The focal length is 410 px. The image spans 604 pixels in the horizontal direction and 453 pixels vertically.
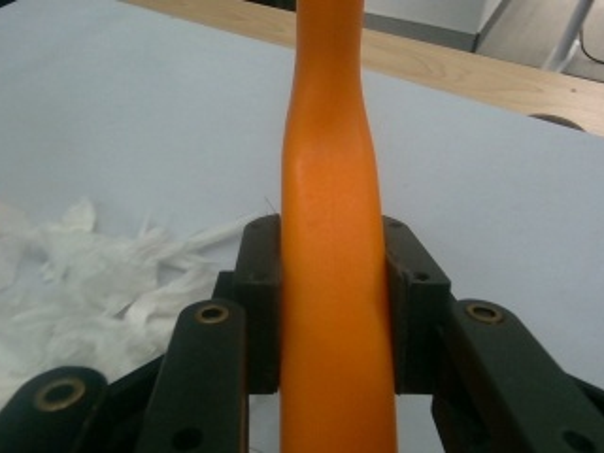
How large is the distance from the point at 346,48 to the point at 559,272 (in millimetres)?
164

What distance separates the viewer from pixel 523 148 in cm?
25.6

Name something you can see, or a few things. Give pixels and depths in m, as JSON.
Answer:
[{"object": "orange brush handle", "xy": [331, 234], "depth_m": 0.089}]

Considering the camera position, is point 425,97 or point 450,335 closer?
point 450,335

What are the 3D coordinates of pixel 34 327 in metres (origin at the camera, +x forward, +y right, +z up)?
(0.168, -0.113, -0.043)

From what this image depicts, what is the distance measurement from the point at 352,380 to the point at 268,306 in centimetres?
2.1

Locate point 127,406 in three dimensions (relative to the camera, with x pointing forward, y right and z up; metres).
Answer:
(0.062, -0.027, -0.028)

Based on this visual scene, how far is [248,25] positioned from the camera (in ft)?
1.348

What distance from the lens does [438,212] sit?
0.226m

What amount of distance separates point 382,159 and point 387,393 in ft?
0.639

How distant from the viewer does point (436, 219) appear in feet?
0.732

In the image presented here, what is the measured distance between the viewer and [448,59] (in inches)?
14.14

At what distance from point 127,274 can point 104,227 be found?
7.2 centimetres

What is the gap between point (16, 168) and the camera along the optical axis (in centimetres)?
26.1

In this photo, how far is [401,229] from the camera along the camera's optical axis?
0.100 meters

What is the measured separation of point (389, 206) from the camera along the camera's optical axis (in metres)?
0.230

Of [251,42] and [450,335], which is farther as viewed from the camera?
[251,42]

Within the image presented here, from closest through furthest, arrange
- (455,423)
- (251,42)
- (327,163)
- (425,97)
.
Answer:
1. (455,423)
2. (327,163)
3. (425,97)
4. (251,42)
